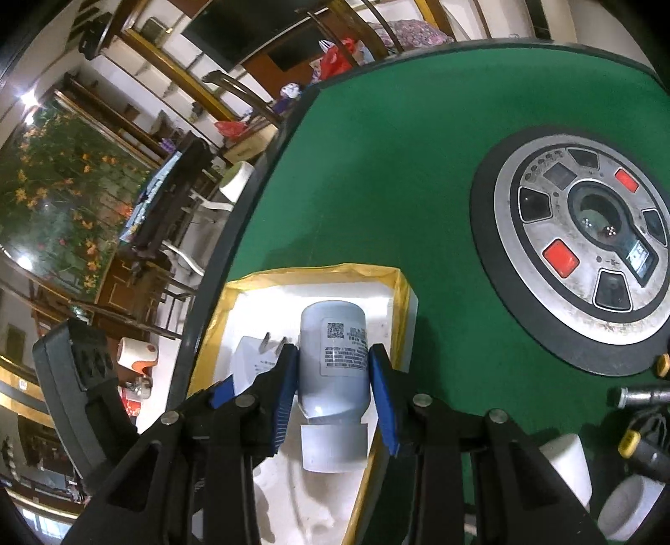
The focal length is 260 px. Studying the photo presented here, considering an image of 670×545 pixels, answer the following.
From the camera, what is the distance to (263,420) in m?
0.074

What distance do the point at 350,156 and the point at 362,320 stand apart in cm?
23.5

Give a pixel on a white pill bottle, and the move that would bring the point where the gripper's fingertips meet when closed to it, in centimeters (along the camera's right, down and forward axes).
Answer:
[335,360], offset (0.0, -0.3, -2.1)

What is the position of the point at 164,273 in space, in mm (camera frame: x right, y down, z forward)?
(-1286, -66, 1657)

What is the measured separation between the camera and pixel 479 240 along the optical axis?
0.165m

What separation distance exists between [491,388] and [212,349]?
0.242 m

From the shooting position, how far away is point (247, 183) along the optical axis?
41.0cm

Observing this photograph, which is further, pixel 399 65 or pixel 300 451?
pixel 399 65

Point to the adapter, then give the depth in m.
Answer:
(251,362), 0.178 m

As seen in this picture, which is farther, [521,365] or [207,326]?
[207,326]

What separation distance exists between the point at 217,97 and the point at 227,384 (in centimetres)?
290.4

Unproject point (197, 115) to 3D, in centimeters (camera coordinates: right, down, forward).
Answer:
(-147.4, -181.8, 207.6)

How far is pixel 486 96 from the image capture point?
0.696 ft

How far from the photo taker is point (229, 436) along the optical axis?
0.062 m

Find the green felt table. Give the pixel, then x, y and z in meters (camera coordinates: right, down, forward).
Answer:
[398, 146], at (0.071, -0.150, 0.251)

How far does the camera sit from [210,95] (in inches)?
74.47

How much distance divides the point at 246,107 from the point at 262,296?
271.4 centimetres

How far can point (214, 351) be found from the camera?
235 mm

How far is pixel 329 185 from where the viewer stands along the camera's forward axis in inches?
11.14

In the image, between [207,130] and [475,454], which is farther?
[207,130]
